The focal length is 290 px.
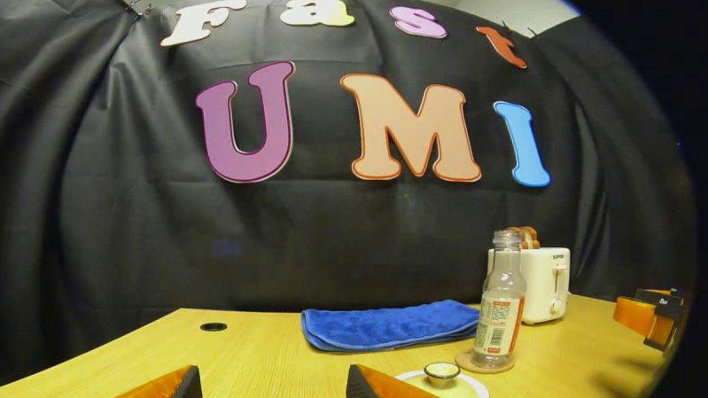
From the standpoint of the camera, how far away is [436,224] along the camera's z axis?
666 mm

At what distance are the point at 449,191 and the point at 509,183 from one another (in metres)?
0.201

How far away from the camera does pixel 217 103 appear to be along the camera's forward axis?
0.636m

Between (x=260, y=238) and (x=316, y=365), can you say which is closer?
(x=316, y=365)

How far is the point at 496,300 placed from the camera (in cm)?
30.6

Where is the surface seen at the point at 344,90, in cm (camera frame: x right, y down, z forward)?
(-0.7, -31.4, 68.4)

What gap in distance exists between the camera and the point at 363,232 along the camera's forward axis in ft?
2.106

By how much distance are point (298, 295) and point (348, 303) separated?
0.124 m

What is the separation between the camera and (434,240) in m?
0.661

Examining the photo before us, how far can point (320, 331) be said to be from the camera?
400 millimetres

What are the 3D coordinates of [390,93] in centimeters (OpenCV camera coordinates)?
(11.0, -31.2, 69.8)

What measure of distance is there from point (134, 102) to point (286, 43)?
47.7 centimetres

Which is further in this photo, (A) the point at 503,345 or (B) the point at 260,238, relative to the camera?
(B) the point at 260,238

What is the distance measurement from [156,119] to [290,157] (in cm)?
39.4

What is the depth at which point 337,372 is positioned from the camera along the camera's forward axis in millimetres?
299

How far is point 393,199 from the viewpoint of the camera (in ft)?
2.159

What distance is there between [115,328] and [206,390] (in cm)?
51.2

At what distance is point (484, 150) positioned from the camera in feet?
2.344

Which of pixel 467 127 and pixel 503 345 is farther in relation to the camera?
pixel 467 127

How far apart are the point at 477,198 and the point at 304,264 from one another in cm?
47.4

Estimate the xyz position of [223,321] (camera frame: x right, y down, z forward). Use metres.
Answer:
(-0.264, 0.289, 0.494)
